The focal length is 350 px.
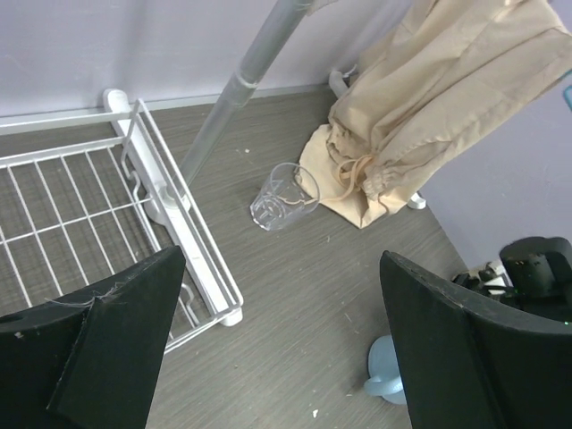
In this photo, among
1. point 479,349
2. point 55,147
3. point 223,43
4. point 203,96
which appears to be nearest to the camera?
point 479,349

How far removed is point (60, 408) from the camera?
7.2cm

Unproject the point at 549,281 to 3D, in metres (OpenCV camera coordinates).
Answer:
(0.302, 0.076, 0.396)

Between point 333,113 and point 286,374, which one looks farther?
point 333,113

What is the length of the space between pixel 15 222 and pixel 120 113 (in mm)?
174

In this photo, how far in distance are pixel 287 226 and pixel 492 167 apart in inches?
19.18

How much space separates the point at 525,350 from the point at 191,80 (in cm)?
61.1

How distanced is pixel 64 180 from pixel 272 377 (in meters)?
0.372

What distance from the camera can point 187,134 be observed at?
1.842ft

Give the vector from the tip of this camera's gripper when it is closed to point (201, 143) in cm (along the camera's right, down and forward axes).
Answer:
(-8.7, -9.4, 21.9)

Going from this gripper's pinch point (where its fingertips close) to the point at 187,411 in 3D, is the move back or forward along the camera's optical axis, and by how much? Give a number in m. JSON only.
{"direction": "forward", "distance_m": 0.251}

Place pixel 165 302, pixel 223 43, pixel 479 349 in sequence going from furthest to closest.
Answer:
pixel 223 43 > pixel 165 302 > pixel 479 349

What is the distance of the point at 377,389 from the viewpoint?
490 mm

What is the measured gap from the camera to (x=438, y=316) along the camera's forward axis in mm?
94

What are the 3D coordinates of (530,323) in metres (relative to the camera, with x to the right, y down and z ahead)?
(0.051, 0.022, 0.072)

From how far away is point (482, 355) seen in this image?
0.073m

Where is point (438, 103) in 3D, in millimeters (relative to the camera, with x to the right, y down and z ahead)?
(229, -170, 522)

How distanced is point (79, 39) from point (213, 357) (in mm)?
418

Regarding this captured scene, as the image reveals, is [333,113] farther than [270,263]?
Yes

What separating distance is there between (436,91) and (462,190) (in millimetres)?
353

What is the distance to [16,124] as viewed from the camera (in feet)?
1.399

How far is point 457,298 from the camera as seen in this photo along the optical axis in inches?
3.58

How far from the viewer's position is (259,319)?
1.613ft

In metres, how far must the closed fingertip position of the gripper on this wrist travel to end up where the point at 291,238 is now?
0.430

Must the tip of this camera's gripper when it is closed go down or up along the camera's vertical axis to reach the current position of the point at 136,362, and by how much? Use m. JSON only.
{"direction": "down", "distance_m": 0.027}

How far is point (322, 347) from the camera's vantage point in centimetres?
52.2

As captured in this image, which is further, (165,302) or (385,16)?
(385,16)
